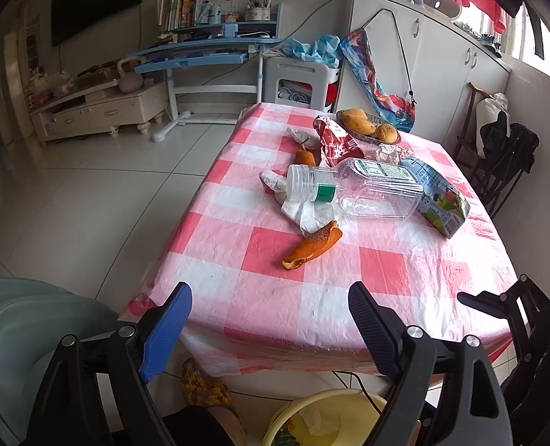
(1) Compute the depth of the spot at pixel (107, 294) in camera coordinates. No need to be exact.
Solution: 56 cm.
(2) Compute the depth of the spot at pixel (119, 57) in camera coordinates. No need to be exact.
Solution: 106 cm.
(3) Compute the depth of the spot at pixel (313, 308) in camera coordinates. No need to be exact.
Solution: 18 cm.
